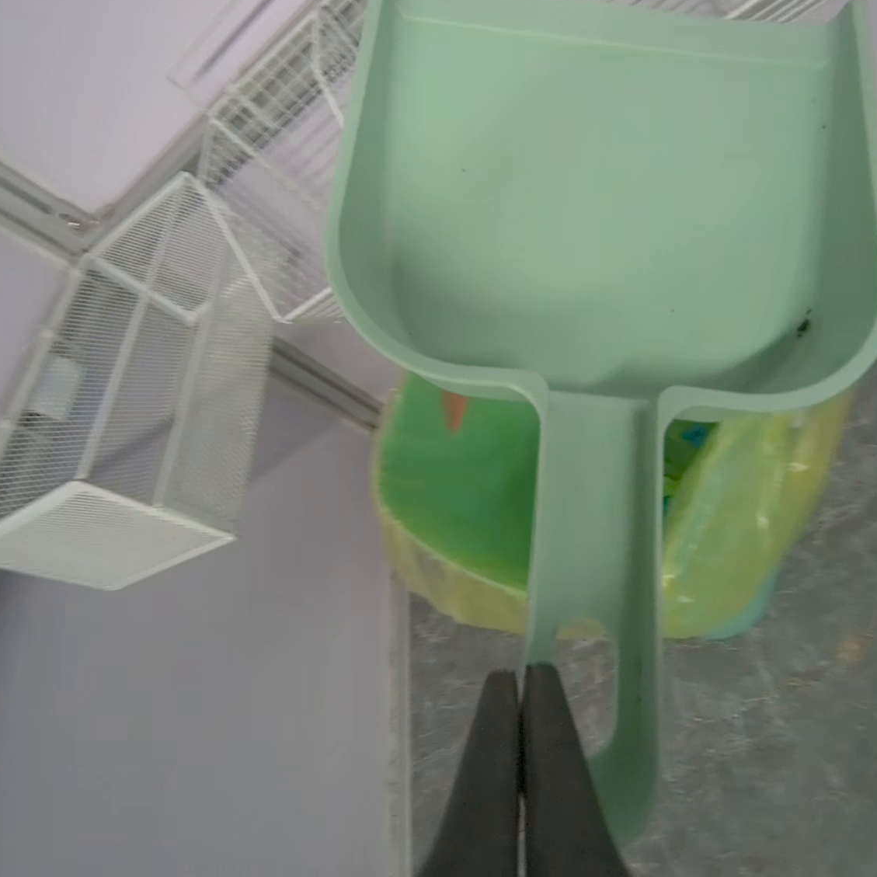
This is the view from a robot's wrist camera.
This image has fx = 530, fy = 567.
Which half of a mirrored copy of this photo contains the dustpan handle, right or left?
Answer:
left
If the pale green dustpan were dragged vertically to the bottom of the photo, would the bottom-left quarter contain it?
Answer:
no
